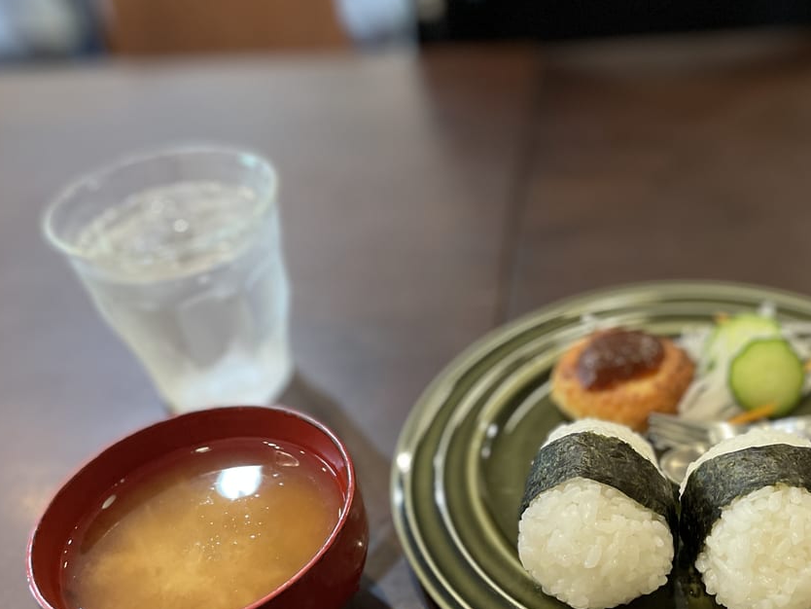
Teleop here, how wide is the cucumber slice at (767, 376) so I can set the jaws, in cm?
~3.0 centimeters
What's the camera depth reading for the rice ball with nori at (768, 529), in cm?
~38.8 centimeters
Camera-to-cucumber slice at (767, 376) range, in cm?
~49.1 centimeters
